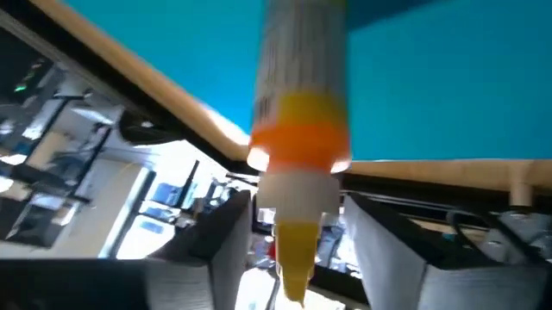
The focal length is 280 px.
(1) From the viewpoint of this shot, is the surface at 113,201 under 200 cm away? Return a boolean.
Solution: false
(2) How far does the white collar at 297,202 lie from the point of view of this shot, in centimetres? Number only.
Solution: 8.9
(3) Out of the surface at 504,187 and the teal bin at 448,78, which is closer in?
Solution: teal bin at 448,78
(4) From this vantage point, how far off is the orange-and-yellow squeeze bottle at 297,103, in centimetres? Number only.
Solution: 9.3
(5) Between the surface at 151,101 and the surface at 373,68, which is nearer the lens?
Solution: surface at 373,68
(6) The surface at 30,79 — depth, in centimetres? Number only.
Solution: 217.3
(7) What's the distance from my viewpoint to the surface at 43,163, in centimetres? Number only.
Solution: 299.0
